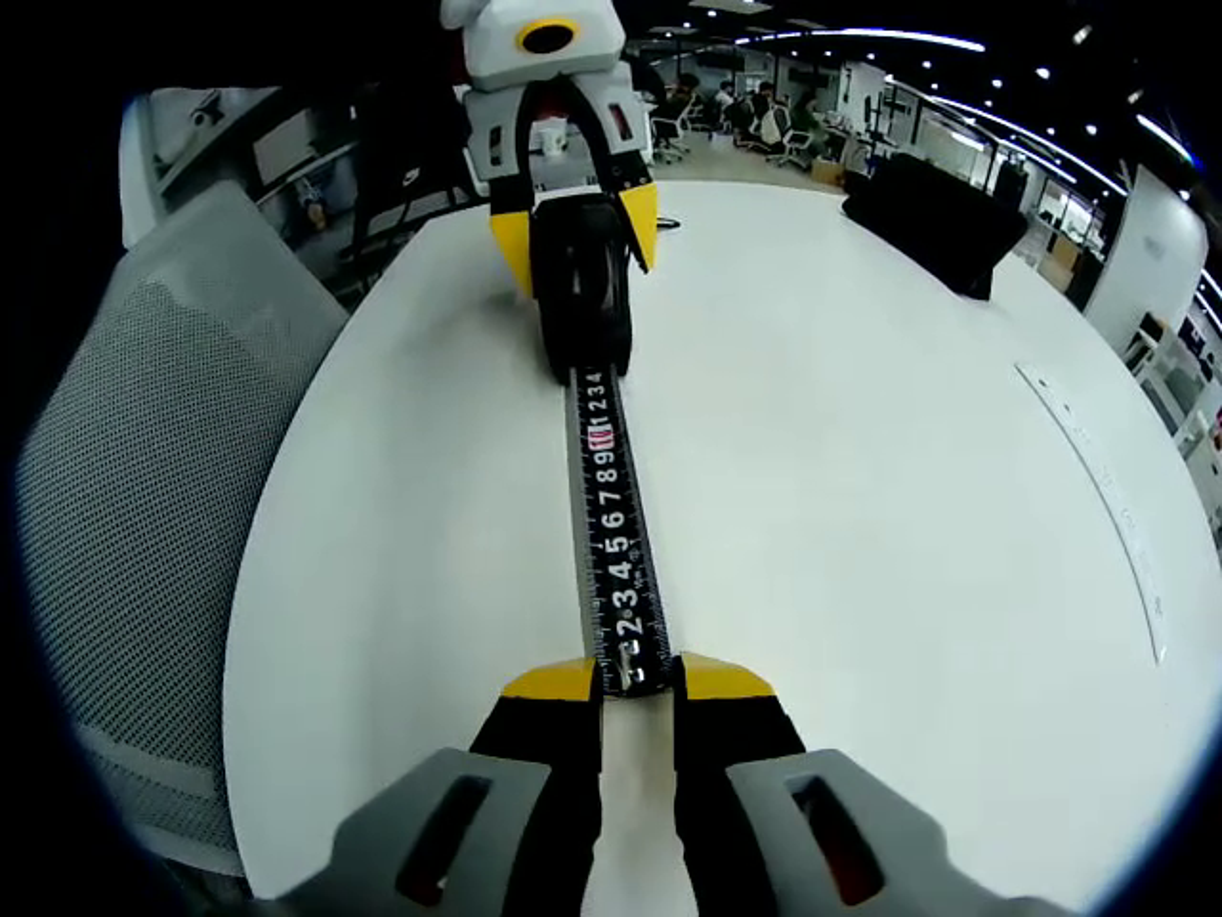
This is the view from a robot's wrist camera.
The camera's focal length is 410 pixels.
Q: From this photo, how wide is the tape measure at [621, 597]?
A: Roughly 2.5 centimeters.
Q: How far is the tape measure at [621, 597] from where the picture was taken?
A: It's about 12.9 centimeters away.
